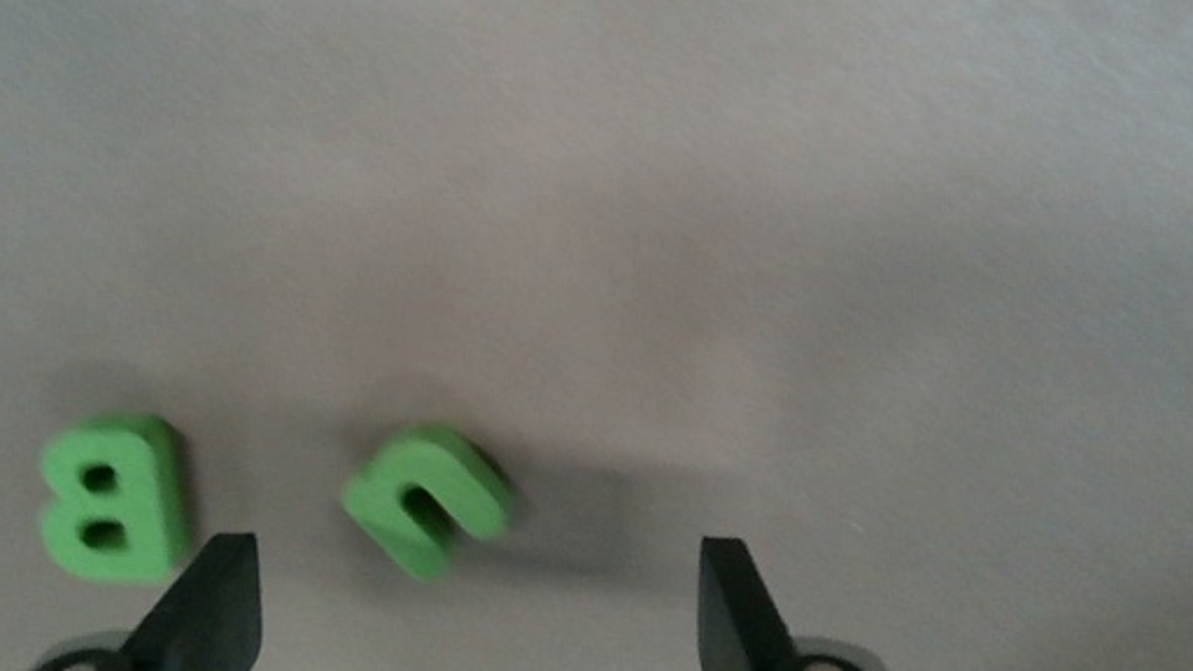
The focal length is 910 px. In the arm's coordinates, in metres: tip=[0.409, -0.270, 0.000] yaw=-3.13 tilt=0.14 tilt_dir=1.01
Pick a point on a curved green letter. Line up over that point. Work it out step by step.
Curved green letter: at (429, 499)
Going straight down, the gripper lands at: (484, 569)
Gap right in the image ≈ -0.010 m
Gap up in the image ≈ 0.015 m
Image right, in the arm's axes = (cos(yaw), sin(yaw)) = (cos(-3.13), sin(-3.13)) = (-1.000, -0.012)
Image up, in the arm's axes = (-sin(yaw), cos(yaw)) = (0.012, -1.000)
Move = gap right * image right + gap up * image up = -0.010 * (-1.000, -0.012) + 0.015 * (0.012, -1.000) = (0.010, -0.015) m
Goal = tip + move = (0.409, -0.270) + (0.010, -0.015) = (0.419, -0.285) m
Distance to move = sqrt(0.010^2 + (-0.015)^2) = 0.018 m
Lined up already (within 0.02 m)? 0.018 < 0.02, so yes
